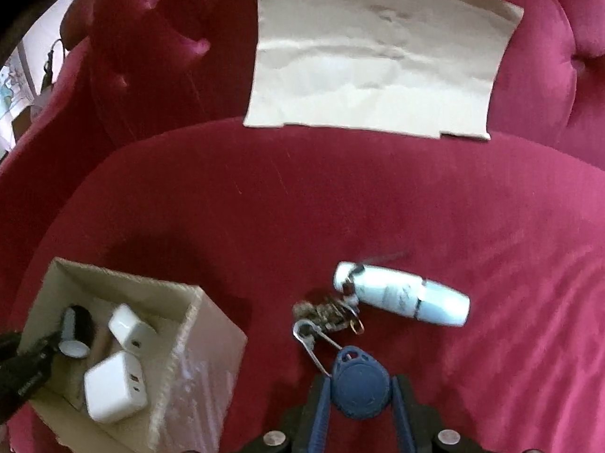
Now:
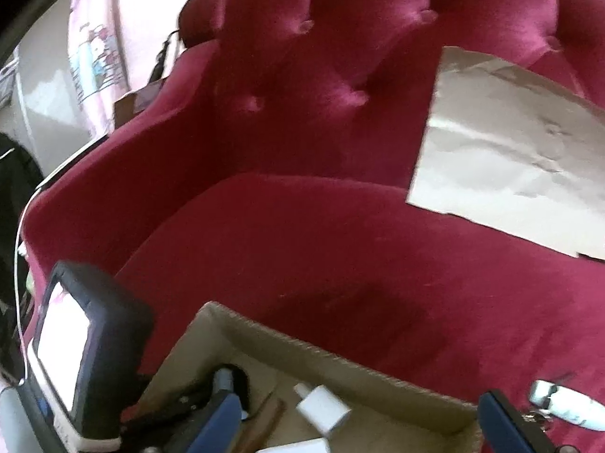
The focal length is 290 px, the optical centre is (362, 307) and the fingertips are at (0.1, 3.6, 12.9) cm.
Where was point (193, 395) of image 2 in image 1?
[53, 337]
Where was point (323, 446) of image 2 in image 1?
[121, 358]
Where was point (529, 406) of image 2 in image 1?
[338, 296]
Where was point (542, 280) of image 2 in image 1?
[388, 166]
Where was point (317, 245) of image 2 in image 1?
[157, 188]
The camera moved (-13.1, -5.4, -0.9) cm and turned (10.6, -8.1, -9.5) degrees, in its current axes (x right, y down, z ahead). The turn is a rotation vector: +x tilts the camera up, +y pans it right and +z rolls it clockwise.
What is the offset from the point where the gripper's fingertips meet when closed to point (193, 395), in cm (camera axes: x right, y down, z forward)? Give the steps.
In image 1: (53, 337)
Lens distortion: too large to triangulate
Depth ≈ 18.6 cm
Right of the camera ≈ -12.8 cm
Down from the camera ≈ 6.7 cm
From the fingertips = (right, down, depth) − fingertips = (-12.8, 6.7, 18.6) − (0.1, 3.6, 12.9) = (-12.9, 3.1, 5.7) cm
Between the fingers? no
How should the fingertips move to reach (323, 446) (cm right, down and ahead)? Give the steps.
In image 1: (121, 358)
Lens distortion: too large to triangulate
Depth ≈ 17.6 cm
Right of the camera ≈ -2.6 cm
Down from the camera ≈ 9.2 cm
From the fingertips = (right, down, depth) − fingertips = (-2.6, 9.2, 17.6) − (0.1, 3.6, 12.9) = (-2.7, 5.6, 4.7) cm
Between the fingers? no
